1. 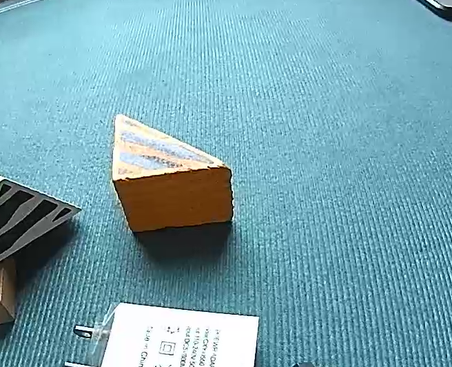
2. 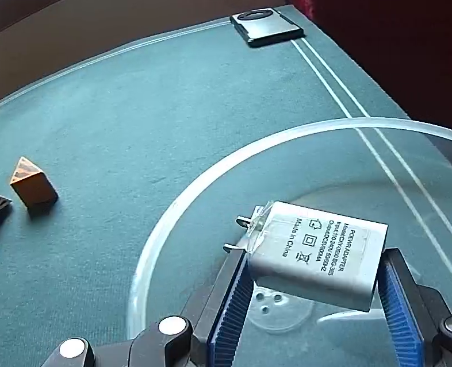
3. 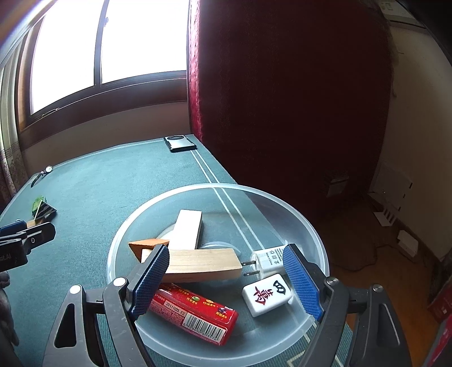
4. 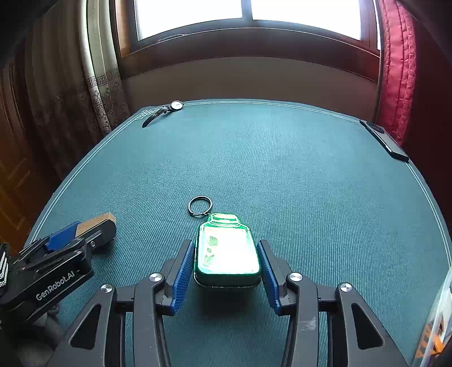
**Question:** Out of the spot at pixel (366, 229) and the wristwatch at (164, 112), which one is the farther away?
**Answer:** the wristwatch at (164, 112)

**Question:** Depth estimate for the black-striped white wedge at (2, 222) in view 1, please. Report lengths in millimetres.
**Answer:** 139 mm

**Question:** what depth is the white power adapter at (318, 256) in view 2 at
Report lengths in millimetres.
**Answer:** 110 mm

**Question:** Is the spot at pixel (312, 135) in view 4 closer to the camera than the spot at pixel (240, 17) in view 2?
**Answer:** yes

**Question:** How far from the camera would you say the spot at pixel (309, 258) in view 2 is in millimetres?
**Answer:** 111 mm

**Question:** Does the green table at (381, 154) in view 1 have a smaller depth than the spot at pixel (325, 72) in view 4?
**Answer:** yes

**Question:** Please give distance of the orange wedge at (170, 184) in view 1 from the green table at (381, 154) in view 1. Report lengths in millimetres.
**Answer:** 105 mm

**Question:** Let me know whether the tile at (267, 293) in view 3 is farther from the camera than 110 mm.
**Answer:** yes

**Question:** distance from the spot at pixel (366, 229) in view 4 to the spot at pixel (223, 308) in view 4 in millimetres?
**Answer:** 163 mm

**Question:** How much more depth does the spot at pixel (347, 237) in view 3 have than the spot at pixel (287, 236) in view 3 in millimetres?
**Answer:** 867 mm

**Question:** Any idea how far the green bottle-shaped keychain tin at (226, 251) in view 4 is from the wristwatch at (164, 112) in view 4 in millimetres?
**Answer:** 398 mm

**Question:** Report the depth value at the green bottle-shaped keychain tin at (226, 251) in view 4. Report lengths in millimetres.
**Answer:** 107 mm

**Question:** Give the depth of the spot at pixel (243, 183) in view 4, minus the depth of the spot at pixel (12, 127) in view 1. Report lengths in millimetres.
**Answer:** -36 mm

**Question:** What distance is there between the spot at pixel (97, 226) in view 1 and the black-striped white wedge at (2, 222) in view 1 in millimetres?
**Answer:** 42 mm

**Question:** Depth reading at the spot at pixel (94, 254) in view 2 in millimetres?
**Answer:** 235 mm

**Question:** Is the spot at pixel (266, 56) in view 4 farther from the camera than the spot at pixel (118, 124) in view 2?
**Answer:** yes

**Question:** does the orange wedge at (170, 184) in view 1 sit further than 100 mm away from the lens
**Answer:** yes

